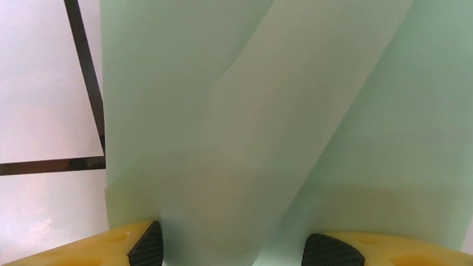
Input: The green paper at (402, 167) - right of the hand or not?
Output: yes
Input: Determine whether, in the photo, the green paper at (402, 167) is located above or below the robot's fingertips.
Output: above
